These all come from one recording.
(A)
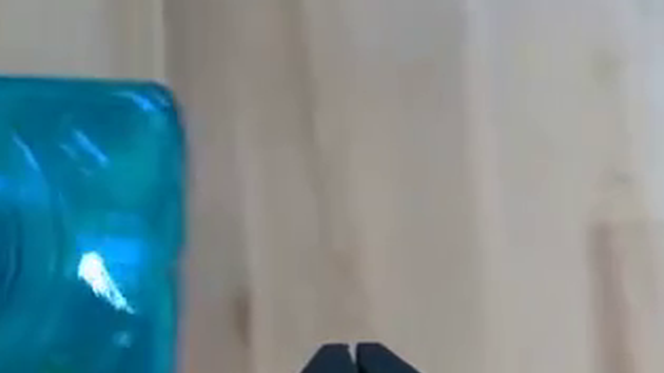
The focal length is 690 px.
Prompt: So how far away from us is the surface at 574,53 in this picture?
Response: Roughly 28.3 centimetres.

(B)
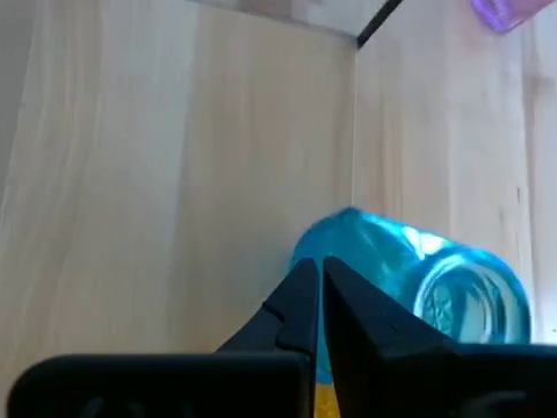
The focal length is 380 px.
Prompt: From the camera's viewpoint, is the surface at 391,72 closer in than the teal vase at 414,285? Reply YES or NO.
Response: NO.

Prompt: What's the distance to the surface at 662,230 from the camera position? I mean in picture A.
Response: Roughly 27.7 centimetres.

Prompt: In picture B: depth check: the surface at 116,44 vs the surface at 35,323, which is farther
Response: The surface at 116,44.

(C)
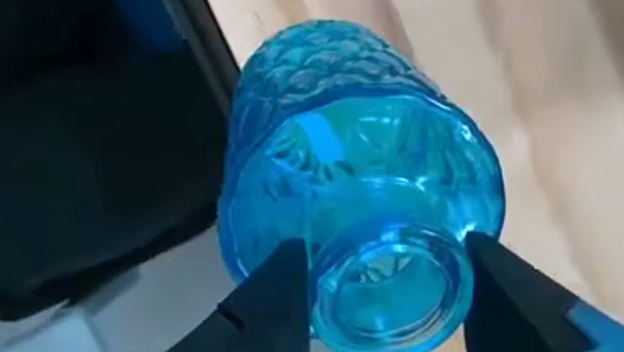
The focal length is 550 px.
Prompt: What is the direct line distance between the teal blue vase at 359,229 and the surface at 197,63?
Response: Roughly 24.6 centimetres.

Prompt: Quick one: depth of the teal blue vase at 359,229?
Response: Roughly 10.2 centimetres.

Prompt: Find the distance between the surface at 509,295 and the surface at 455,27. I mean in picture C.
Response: Roughly 22.7 centimetres.

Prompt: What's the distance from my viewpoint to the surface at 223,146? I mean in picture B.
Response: Roughly 22.9 centimetres.

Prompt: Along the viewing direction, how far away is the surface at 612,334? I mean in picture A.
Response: Roughly 26.9 centimetres.

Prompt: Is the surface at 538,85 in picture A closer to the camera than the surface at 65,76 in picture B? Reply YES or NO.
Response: NO.

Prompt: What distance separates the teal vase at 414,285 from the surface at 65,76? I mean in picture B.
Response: Roughly 21.0 centimetres.

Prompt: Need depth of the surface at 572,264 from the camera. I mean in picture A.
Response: Roughly 27.1 centimetres.

